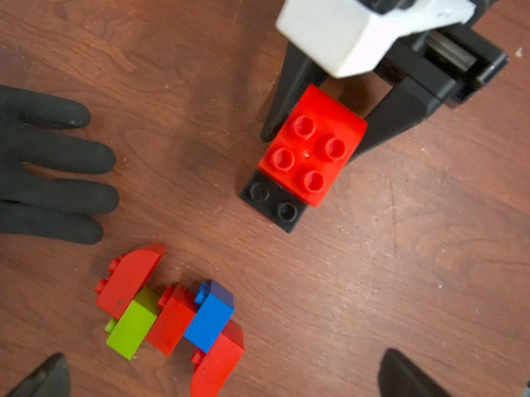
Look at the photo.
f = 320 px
1. For the black brick at (271, 205), what's the left/right correction for the gripper, in cm?
right 2.5 centimeters
2. How far does the TCP still need to travel forward to reach the level of the black brick at (271, 205), in cm?
9.4 centimeters
